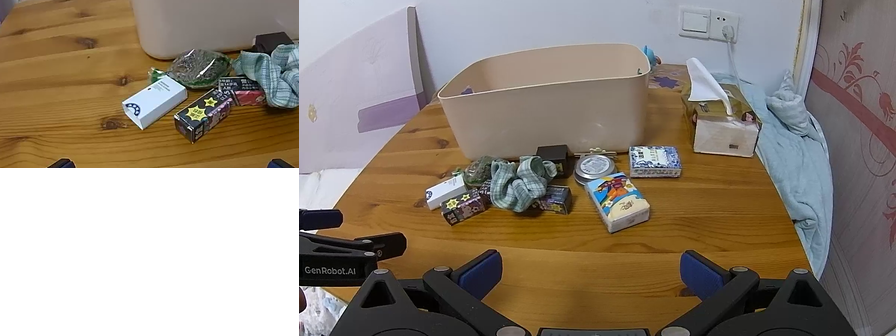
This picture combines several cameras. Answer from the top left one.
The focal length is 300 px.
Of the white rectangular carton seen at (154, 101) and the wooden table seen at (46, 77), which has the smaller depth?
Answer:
the white rectangular carton
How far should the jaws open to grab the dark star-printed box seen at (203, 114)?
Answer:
about 1.2 in
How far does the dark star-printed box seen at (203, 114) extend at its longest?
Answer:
about 2.5 in
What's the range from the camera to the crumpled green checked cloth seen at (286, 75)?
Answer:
about 10.1 in
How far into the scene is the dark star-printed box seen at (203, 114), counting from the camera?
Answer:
about 10.3 in
